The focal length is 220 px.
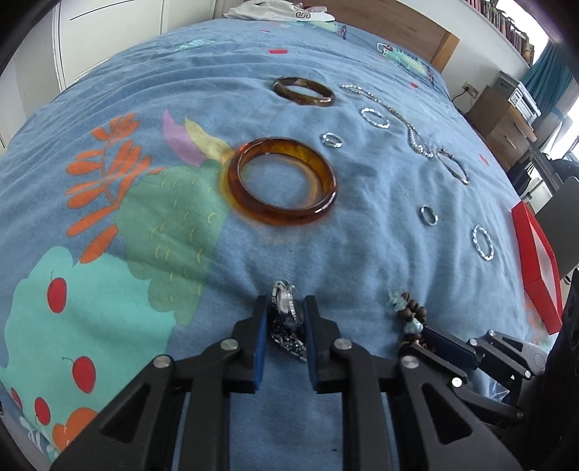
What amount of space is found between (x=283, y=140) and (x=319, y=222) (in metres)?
0.072

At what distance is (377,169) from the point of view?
6.91 inches

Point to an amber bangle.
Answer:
[282, 180]

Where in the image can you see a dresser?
(507,123)

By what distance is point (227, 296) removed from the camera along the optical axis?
10.9cm

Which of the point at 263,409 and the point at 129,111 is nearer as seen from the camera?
the point at 263,409

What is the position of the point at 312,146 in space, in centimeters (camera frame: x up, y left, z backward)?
(8.0, -2.1, -17.0)

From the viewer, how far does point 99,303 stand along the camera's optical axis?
87mm

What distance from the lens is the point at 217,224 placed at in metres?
0.124

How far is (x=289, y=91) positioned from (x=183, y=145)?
0.135 m

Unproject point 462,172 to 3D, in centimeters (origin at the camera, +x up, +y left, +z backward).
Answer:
(10.6, -26.2, -24.2)

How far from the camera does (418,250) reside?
149 mm

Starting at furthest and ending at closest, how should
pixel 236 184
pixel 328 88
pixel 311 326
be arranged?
pixel 328 88, pixel 236 184, pixel 311 326

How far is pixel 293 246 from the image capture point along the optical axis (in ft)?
0.427

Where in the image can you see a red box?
(539, 253)

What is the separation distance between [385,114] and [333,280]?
25.3cm

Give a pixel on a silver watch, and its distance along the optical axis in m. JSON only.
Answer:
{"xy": [287, 308], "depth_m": 0.106}

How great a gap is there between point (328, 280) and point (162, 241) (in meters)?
0.098

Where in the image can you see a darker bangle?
(303,91)

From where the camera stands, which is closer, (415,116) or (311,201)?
(311,201)

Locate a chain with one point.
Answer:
[398,116]

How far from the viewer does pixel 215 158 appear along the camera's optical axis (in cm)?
14.3

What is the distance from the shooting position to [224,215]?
0.127 m
